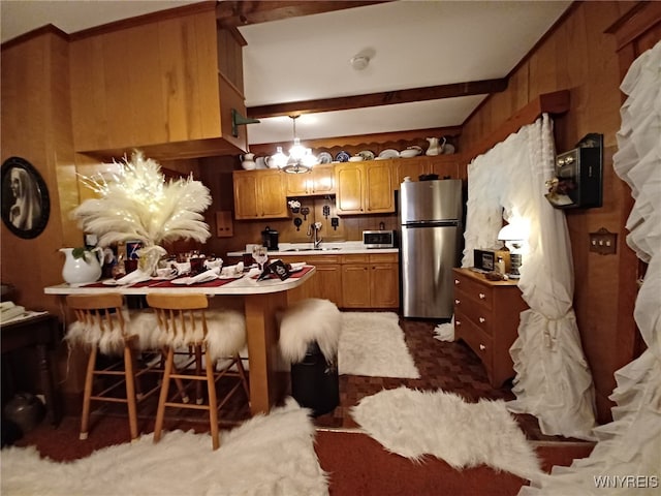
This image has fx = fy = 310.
Q: Camera distance of the small lamp, in m?
A: Roughly 2.29 meters from the viewpoint.
Q: Camera distance of the black trash can, in m?
A: Roughly 1.90 meters from the viewpoint.
Q: Camera distance of the white ceramic pitcher seen at (82, 266), in m?
A: Roughly 1.88 meters from the viewpoint.
Q: Camera distance of the black wall-mounted box, in m?
A: Roughly 1.74 meters from the viewpoint.
Q: Camera distance of point (60, 116), in m?
A: Roughly 1.97 meters from the viewpoint.
Q: Camera distance of point (571, 282), in m?
A: Roughly 1.88 meters from the viewpoint.
